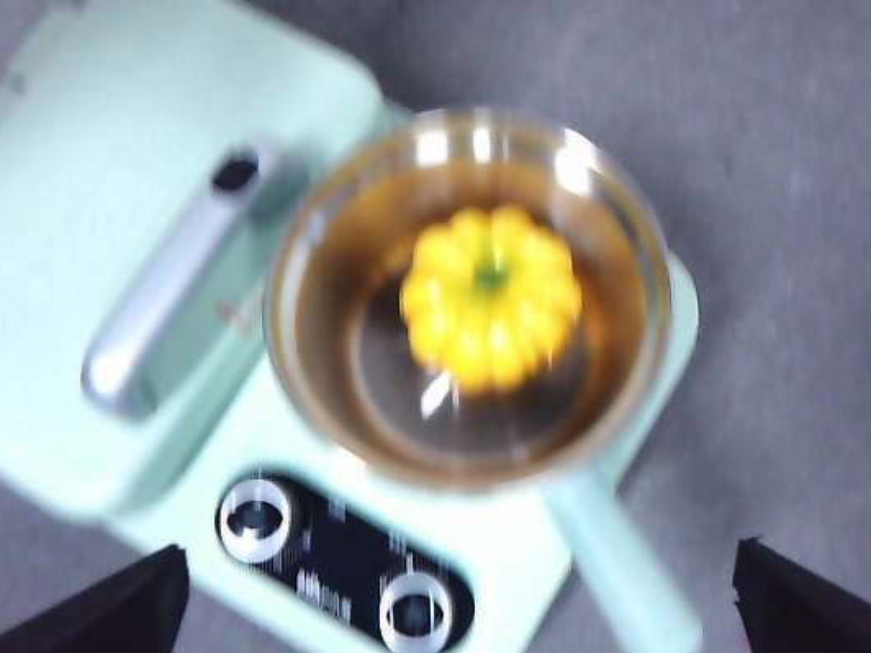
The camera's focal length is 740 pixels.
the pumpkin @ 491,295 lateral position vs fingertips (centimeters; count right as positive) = 1.3
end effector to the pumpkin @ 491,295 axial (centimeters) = 20.1
